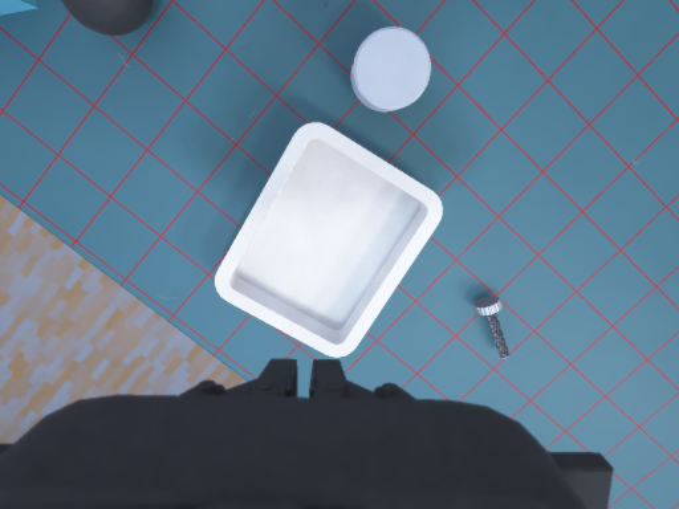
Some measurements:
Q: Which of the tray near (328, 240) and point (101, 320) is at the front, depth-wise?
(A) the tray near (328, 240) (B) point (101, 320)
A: A
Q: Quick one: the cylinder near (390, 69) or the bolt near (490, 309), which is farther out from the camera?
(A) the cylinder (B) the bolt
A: B
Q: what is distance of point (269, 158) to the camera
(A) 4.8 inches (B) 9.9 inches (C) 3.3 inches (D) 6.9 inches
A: B
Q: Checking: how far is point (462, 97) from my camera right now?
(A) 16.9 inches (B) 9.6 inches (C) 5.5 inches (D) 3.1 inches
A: B
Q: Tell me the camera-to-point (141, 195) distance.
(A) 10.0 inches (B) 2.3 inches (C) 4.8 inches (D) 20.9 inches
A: A
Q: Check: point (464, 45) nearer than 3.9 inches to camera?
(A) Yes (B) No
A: B
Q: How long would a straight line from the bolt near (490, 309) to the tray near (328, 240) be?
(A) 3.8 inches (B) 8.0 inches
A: A
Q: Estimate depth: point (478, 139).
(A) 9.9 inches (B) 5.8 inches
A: A
